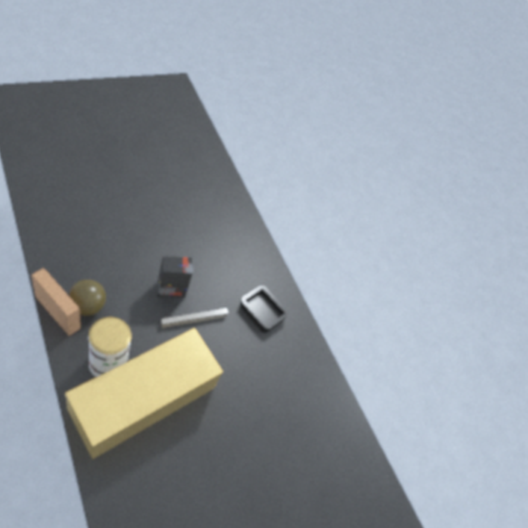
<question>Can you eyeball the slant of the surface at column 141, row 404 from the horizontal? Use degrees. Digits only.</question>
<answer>0</answer>
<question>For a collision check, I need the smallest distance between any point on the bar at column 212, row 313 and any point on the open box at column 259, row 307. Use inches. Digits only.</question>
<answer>1.4</answer>
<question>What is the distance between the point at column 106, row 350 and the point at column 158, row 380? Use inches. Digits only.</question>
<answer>3.9</answer>
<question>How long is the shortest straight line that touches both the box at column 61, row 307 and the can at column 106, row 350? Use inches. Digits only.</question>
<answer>2.1</answer>
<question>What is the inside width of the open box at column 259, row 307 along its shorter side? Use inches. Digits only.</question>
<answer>2.1</answer>
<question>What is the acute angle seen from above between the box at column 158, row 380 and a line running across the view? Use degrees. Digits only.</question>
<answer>36</answer>
